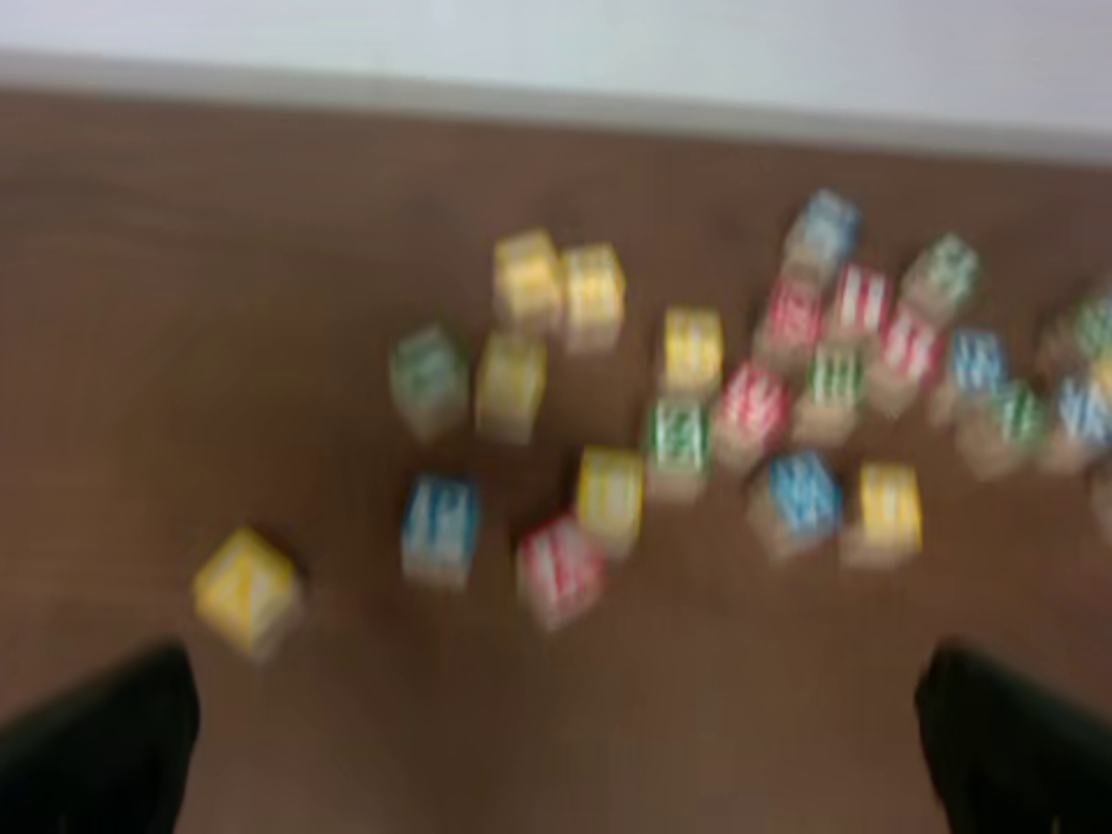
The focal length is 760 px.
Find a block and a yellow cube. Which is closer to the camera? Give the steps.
Block: pixel (246, 587), depth ~ 31.5 cm
Yellow cube: pixel (529, 269), depth ~ 40.9 cm
Comparison: 31.5 < 40.9
Closer to the camera: block
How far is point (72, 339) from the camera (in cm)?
38.9
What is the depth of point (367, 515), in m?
0.367
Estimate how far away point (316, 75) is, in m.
0.494
